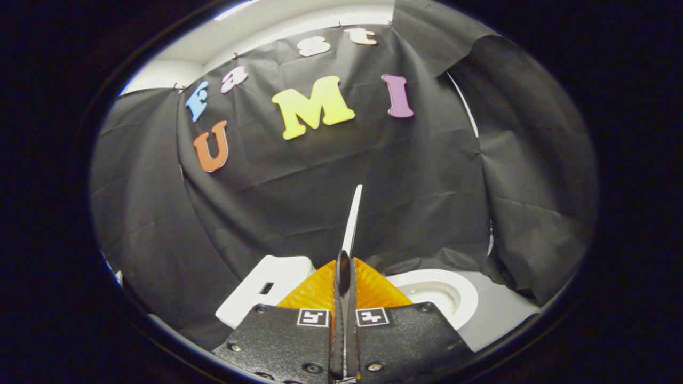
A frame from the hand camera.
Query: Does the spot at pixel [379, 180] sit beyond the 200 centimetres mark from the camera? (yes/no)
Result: No
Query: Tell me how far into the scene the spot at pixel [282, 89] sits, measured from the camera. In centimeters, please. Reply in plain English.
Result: The spot at pixel [282, 89] appears at a camera distance of 76.2 centimetres.
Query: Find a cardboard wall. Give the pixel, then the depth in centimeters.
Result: I'd need a view that shows the cardboard wall, and this one doesn't.
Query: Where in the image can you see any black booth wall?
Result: [320, 186]
